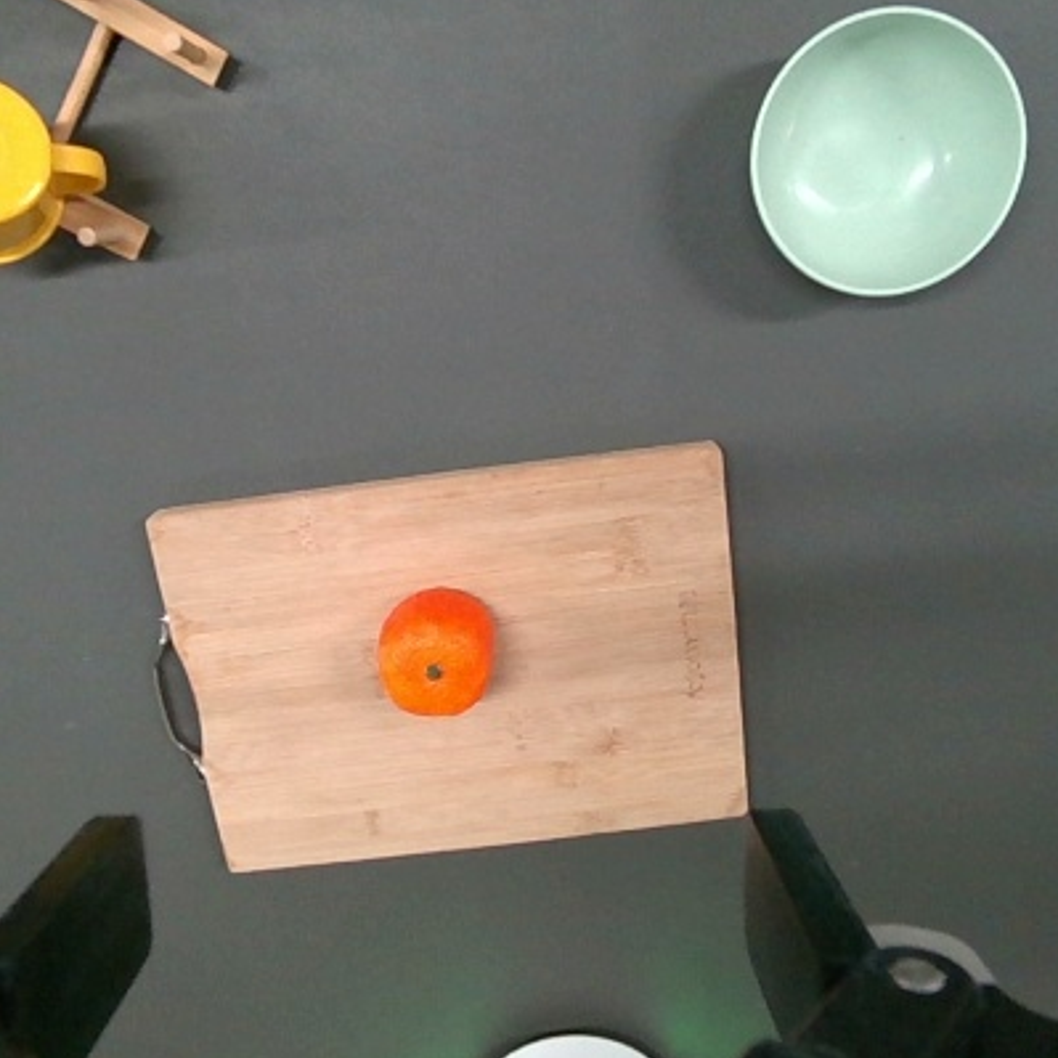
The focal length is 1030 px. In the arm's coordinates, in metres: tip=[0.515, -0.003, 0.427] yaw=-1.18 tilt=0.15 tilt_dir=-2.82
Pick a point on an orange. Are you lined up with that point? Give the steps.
Orange: pixel (438, 632)
Spot straight below the gripper: (503, 419)
Offset right in the picture ≈ -0.035 m
Offset up in the picture ≈ -0.104 m
Picture right, in the arm's axes = (cos(yaw), sin(yaw)) = (cos(-1.18), sin(-1.18)) = (0.381, -0.925)
Picture up, in the arm's axes = (-sin(yaw), cos(yaw)) = (0.925, 0.381)
Move = offset right × picture right + offset up × picture up = -0.035 × (0.381, -0.925) + (-0.104) × (0.925, 0.381) = (-0.110, -0.007) m
New position = tip + move = (0.515, -0.003) + (-0.110, -0.007) = (0.405, -0.010) m
Distance to move = √((-0.110)² + (-0.007)²) = 0.110 m
Lined up (within 0.02 m)? 0.110 ≥ 0.02, so no
